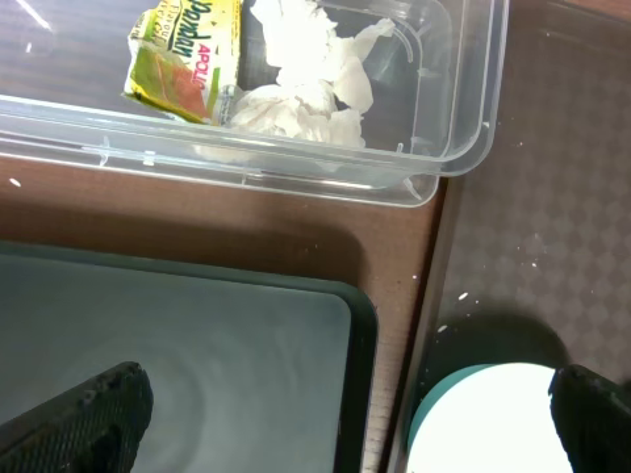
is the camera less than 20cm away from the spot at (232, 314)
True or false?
false

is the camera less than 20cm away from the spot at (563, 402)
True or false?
true

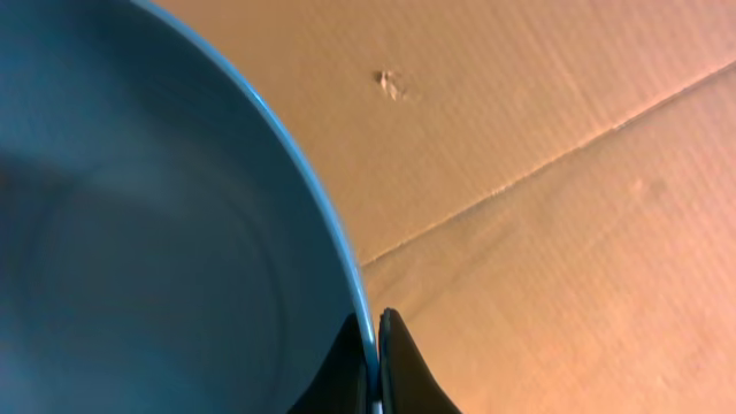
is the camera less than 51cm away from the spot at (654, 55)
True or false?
true

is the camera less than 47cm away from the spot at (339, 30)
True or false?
true

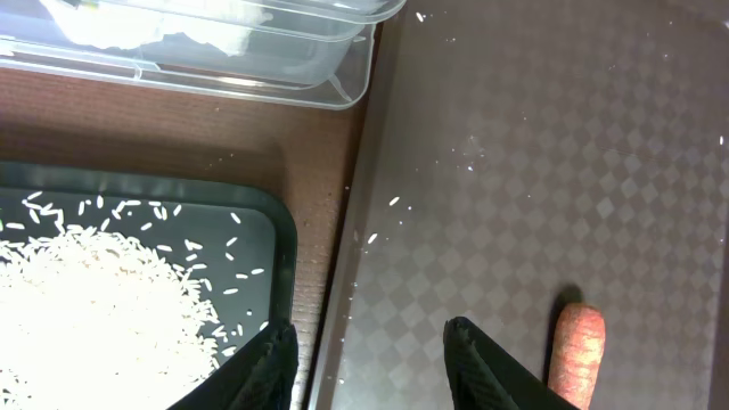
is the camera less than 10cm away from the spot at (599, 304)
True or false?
false

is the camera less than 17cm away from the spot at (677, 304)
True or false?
false

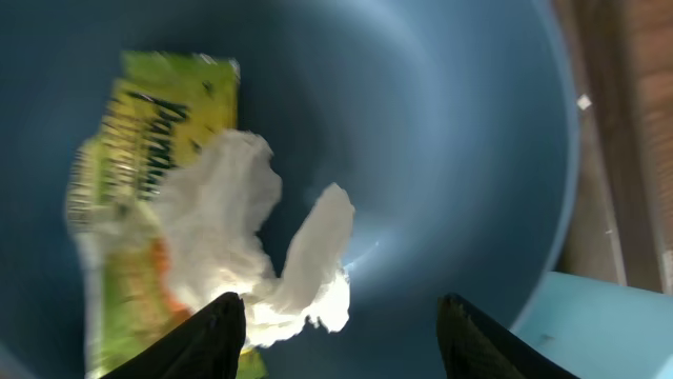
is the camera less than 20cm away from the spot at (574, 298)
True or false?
true

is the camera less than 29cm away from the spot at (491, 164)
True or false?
true

